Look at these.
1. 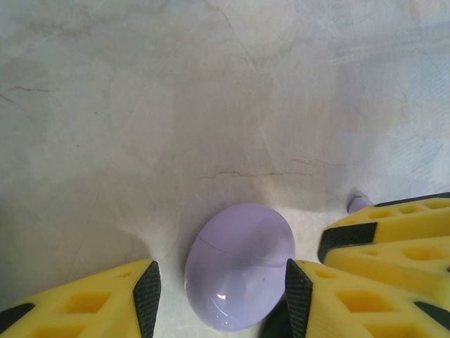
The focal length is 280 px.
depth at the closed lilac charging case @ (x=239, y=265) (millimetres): 95
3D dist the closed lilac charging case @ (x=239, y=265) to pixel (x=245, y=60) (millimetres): 75
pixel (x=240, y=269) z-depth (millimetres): 96
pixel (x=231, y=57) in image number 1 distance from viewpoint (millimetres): 100
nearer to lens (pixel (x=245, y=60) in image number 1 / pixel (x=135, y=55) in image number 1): pixel (x=135, y=55) in image number 1
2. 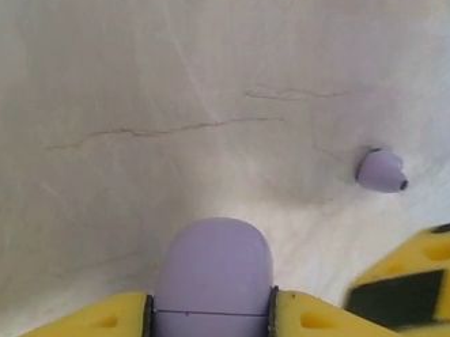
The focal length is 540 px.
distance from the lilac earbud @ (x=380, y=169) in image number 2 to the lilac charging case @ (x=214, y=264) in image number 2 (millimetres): 122
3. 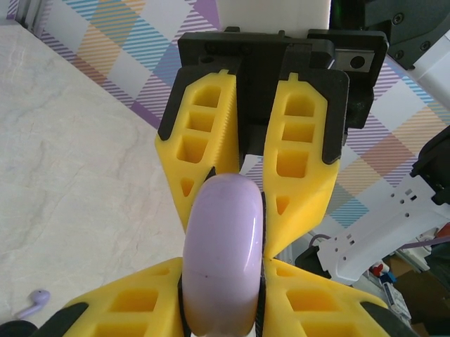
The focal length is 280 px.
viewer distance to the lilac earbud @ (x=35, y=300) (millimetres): 293
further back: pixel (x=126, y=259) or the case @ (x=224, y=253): pixel (x=126, y=259)
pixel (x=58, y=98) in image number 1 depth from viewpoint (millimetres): 69
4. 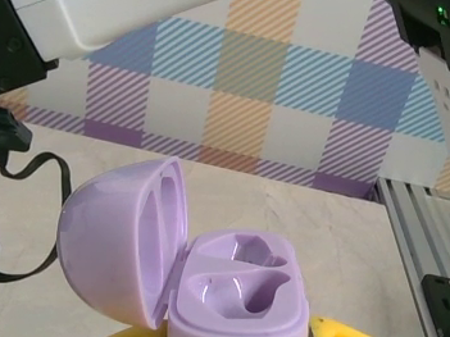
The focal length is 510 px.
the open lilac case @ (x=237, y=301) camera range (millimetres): 74
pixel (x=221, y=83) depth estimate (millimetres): 699
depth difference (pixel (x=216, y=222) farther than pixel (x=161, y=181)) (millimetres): 482
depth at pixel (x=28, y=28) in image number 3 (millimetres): 641
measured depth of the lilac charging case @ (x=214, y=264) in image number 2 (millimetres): 89
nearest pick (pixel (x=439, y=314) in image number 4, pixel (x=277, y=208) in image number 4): pixel (x=439, y=314) in image number 4
